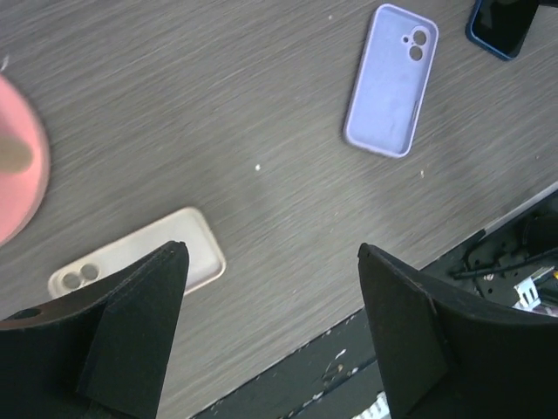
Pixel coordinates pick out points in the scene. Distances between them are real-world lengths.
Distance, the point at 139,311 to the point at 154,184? ~249 mm
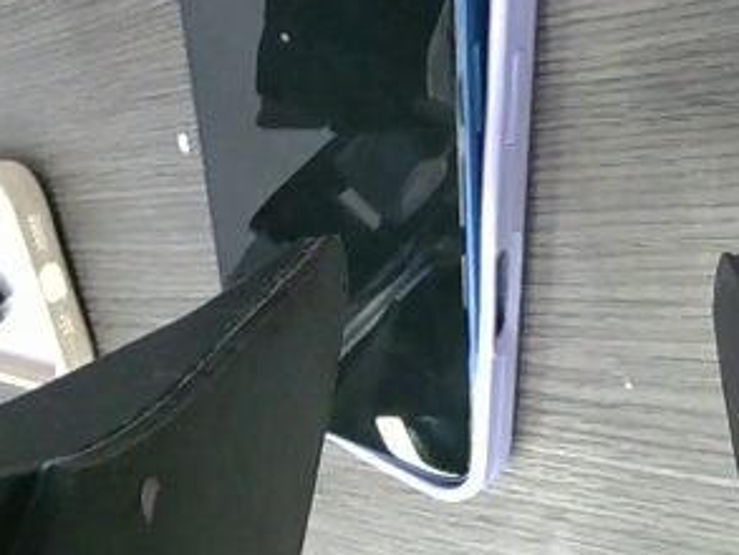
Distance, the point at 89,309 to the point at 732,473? ~215 mm
